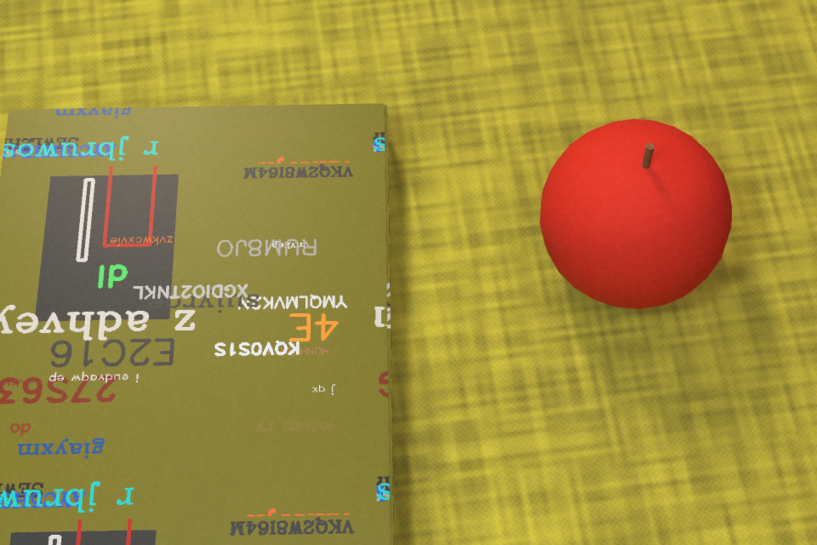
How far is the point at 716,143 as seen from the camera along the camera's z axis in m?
0.568

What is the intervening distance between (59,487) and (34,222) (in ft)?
0.309

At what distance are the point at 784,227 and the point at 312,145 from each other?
0.530 ft

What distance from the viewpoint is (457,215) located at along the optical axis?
55.3 cm

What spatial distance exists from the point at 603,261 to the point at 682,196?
31 mm

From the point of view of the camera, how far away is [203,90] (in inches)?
22.83

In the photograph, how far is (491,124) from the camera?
22.52 inches

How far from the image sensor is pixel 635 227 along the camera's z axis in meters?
0.491

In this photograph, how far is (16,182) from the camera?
1.759ft

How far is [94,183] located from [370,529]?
15.2cm

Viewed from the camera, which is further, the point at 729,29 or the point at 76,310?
the point at 729,29

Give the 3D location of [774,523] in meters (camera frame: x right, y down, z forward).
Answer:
(0.112, 0.077, 0.497)

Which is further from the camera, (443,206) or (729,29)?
(729,29)

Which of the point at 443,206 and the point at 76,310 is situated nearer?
the point at 76,310

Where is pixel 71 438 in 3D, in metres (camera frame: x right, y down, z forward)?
(-0.101, 0.050, 0.490)

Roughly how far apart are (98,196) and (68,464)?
0.312 feet

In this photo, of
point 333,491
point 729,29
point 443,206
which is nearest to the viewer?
point 333,491

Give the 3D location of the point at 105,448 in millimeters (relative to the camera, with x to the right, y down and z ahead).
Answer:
(-91, 53, 488)

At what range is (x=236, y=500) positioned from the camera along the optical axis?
18.88 inches

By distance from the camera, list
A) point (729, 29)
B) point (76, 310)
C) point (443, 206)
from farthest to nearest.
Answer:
point (729, 29) > point (443, 206) > point (76, 310)

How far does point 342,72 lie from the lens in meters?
0.584

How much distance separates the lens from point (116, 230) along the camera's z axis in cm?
52.7

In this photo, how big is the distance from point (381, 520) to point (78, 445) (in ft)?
0.309
